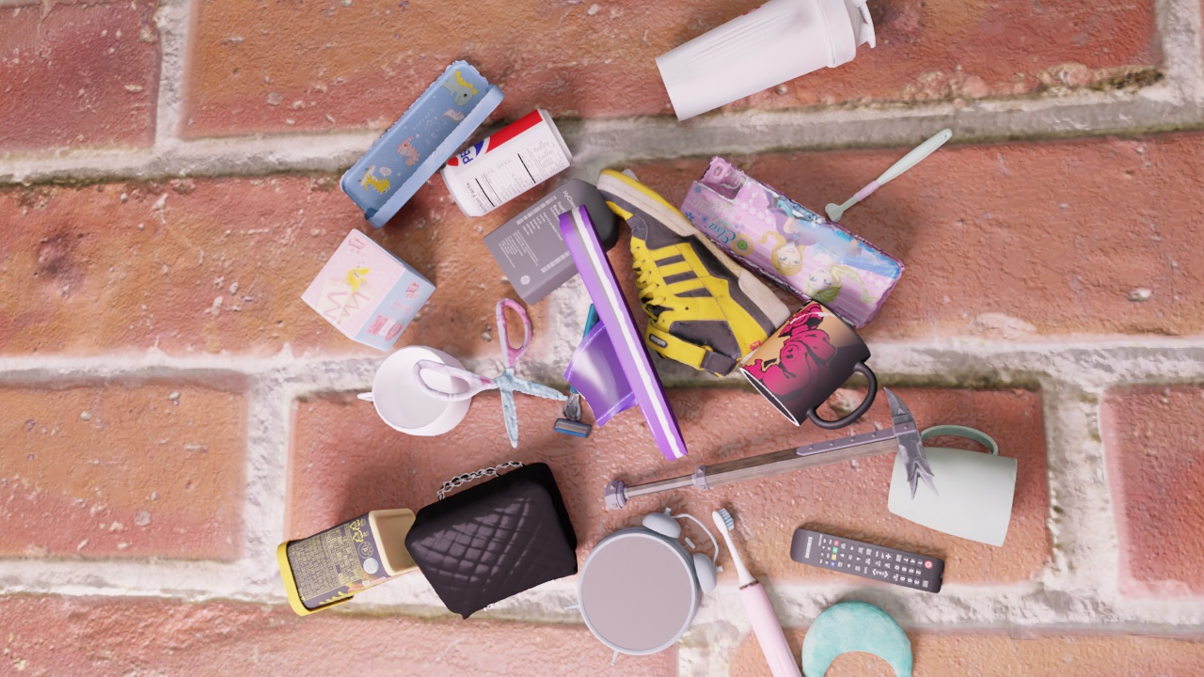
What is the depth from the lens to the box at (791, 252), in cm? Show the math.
Edges: (690, 185), (886, 299)
True span across the view ≈ 23.1 cm
Span in the image = √((886 - 690)² + (299 - 185)²) = 227 px
Focal length ≈ 860 px
Distance from the camera = focal length × true span / span in the image = 860 × 23.1 / 227 = 87.5 cm
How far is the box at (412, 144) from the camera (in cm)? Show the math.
Edges: (484, 76), (358, 207)
True span across the view ≈ 20.5 cm
Span in the image = √((484 - 358)² + (207 - 76)²) = 182 px
Distance from the camera = focal length × true span / span in the image = 860 × 20.5 / 182 = 96.9 cm
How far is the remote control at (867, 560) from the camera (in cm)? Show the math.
Edges: (791, 544), (943, 577)
True span across the view ≈ 15.2 cm
Span in the image = √((943 - 791)² + (577 - 544)²) = 156 px
Distance from the camera = focal length × true span / span in the image = 860 × 15.2 / 156 = 83.8 cm
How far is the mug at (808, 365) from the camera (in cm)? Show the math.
Edges: (777, 328), (859, 417)
True span across the view ≈ 11.8 cm
Span in the image = √((859 - 777)² + (417 - 328)²) = 121 px
Distance from the camera = focal length × true span / span in the image = 860 × 11.8 / 121 = 83.9 cm
